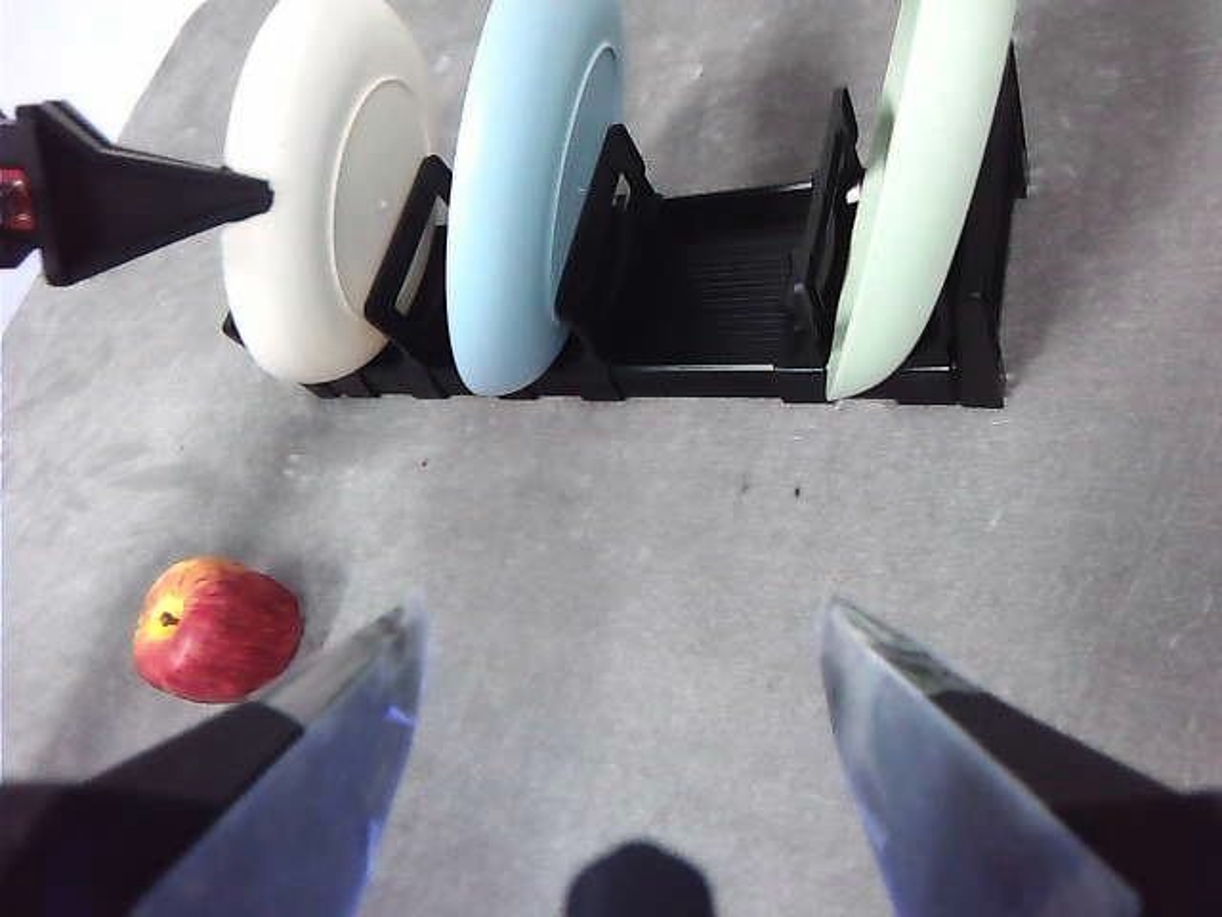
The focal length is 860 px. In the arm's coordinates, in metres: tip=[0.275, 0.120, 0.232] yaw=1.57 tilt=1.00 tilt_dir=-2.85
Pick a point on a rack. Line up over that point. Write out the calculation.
Rack: at (726, 287)
Going straight down, the gripper lands at: (873, 842)
Offset right in the image ≈ -0.030 m
Offset up in the image ≈ 0.253 m
Image right, in the arm's axes = (cos(yaw), sin(yaw)) = (cos(1.57), sin(1.57)) = (0.001, 1.000)
Image up, in the arm's axes = (-sin(yaw), cos(yaw)) = (-1.000, 0.001)
Move = offset right × image right + offset up × image up = -0.030 × (0.001, 1.000) + 0.253 × (-1.000, 0.001) = (-0.253, -0.030) m
Target = tip + move = (0.275, 0.120) + (-0.253, -0.030) = (0.022, 0.090) m
Length of the move = √((-0.253)² + (-0.030)²) = 0.255 m
Lined up before the move (within 0.02 m)? 0.255 ≥ 0.02, so no
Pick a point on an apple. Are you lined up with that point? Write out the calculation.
Apple: at (216, 627)
Going straight down, the gripper lands at: (873, 842)
Offset right in the image ≈ -0.282 m
Offset up in the image ≈ 0.102 m
Image right, in the arm's axes = (cos(yaw), sin(yaw)) = (cos(1.57), sin(1.57)) = (0.001, 1.000)
Image up, in the arm's axes = (-sin(yaw), cos(yaw)) = (-1.000, 0.001)
Move = offset right × image right + offset up × image up = -0.282 × (0.001, 1.000) + 0.102 × (-1.000, 0.001) = (-0.102, -0.282) m
Target = tip + move = (0.275, 0.120) + (-0.102, -0.282) = (0.173, -0.162) m
Length of the move = √((-0.102)² + (-0.282)²) = 0.300 m
Lined up (within 0.02 m)? 0.300 ≥ 0.02, so no
